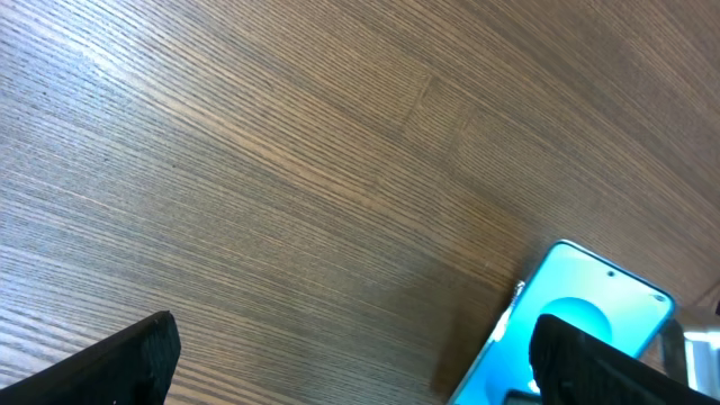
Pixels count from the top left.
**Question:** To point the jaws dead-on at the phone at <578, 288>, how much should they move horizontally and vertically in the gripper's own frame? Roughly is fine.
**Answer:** right 5 in; down 3 in

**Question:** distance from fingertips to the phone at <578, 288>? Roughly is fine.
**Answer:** ~7 in

